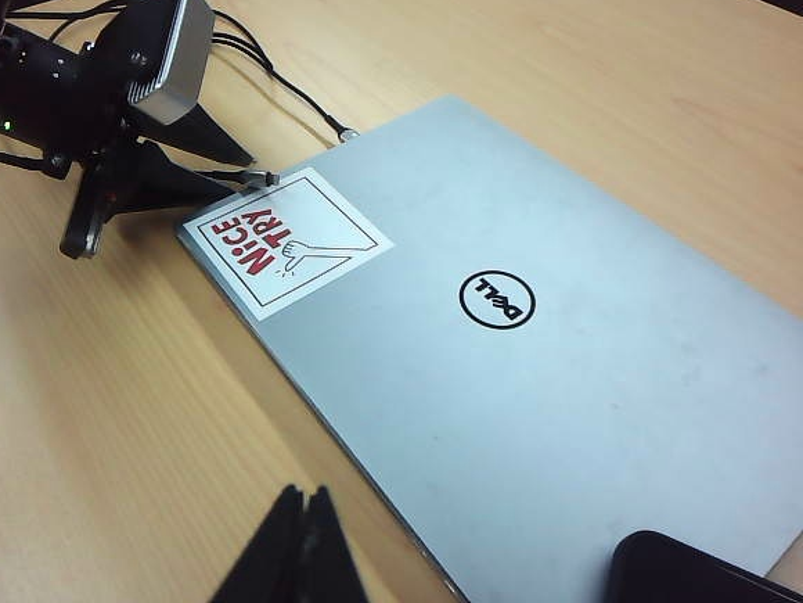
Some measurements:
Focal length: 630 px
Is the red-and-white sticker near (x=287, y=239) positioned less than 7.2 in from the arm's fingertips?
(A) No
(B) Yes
(A) No
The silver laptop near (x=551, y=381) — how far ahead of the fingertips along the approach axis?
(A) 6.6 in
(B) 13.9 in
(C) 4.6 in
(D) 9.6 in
(A) 6.6 in
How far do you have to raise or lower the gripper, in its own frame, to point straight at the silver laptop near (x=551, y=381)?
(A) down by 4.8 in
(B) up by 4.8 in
(A) down by 4.8 in
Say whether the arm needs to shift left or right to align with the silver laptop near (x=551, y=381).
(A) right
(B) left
(A) right
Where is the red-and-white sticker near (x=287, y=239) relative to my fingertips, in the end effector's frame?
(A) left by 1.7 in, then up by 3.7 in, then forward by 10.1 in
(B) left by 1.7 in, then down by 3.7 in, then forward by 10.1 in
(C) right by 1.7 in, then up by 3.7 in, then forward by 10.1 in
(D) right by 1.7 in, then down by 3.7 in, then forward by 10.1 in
(B) left by 1.7 in, then down by 3.7 in, then forward by 10.1 in
